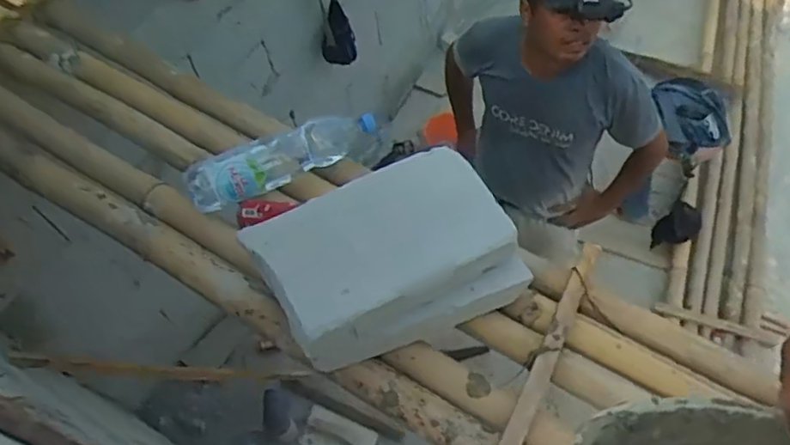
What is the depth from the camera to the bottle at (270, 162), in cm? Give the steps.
Edges: (188, 192), (377, 122)
Real size across the line of sight ~ 35.6 cm
Size in pixels = sqrt((377 - 188)**2 + (192 - 122)**2) = 202 px
Focal length ~ 670 px
Distance = focal length * real size / size in pixels = 670 * 35.6 / 202 = 118.1 cm
